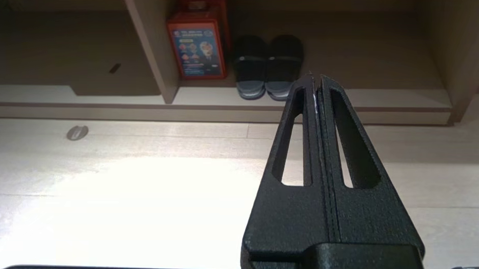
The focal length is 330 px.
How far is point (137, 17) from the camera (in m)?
0.740
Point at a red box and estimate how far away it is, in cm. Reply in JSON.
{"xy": [193, 26], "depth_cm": 88.3}
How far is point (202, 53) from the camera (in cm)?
93.8
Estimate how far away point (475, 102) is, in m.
1.014
